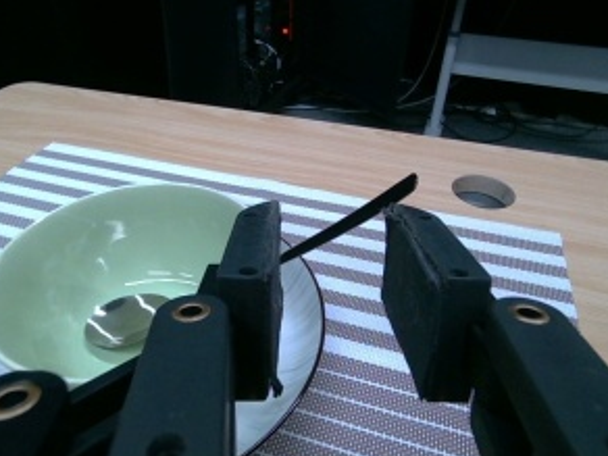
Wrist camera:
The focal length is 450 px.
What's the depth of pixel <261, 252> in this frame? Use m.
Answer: I'd say 0.081m.
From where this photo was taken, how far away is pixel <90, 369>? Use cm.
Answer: It's 21.0cm away.
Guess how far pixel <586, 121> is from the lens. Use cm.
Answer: Maybe 189.1cm.
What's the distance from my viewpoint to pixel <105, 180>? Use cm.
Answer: Looks like 37.7cm.
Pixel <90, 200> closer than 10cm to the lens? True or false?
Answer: False
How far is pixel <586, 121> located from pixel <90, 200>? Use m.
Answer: Straight line: 2.144m.
